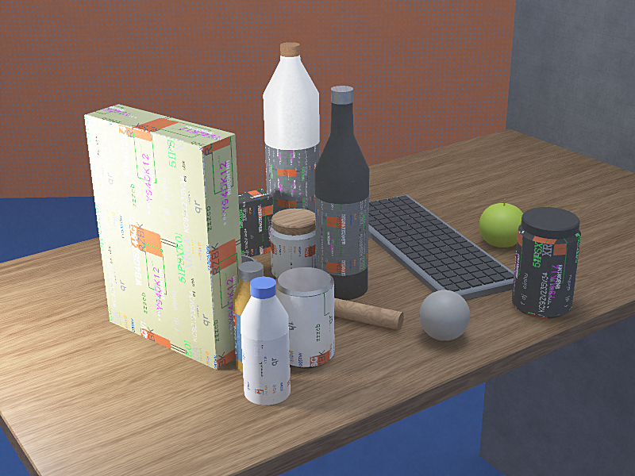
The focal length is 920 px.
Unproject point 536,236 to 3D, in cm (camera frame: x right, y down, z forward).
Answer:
(29.1, -0.2, 122.2)

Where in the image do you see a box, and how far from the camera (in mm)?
(167,228), 1120 mm

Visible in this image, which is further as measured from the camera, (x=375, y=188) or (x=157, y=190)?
(x=375, y=188)

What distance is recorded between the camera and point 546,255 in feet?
4.001

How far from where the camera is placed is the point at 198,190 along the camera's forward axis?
1061mm

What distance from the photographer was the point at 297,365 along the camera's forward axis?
115.5 cm

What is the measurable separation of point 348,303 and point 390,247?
0.213 metres

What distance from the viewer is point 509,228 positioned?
56.26 inches

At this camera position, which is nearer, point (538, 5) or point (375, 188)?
point (375, 188)

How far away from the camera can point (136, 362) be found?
3.865 feet

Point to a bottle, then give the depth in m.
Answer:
(265,345), 1.055 m

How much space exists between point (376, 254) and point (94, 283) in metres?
0.437

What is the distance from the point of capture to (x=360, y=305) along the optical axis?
125.3 centimetres

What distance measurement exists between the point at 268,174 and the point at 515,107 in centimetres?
72.8

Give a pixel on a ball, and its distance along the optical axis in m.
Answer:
(444, 315), 1.178 m

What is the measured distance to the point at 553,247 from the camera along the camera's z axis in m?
1.213

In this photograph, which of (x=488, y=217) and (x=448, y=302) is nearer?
(x=448, y=302)

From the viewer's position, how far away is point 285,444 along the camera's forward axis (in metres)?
1.022

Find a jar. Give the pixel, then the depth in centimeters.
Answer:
(546, 262), 122.4 centimeters

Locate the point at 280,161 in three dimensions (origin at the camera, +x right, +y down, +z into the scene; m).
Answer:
(-0.058, -0.121, 1.452)

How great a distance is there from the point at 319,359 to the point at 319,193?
242 millimetres
